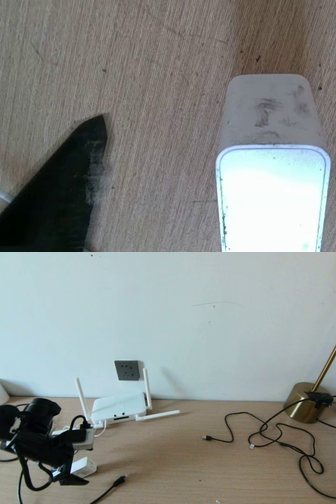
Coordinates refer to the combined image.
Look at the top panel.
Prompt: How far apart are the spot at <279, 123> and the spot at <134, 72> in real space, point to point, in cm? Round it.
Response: 7 centimeters

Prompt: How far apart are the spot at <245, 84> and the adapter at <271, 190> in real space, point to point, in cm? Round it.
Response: 3 centimeters

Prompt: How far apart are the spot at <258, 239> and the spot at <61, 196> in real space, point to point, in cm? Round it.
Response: 5 centimeters

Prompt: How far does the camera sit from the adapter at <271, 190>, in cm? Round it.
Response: 9 centimeters

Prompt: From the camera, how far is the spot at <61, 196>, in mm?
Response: 87 millimeters

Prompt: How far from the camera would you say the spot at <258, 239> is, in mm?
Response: 103 millimeters

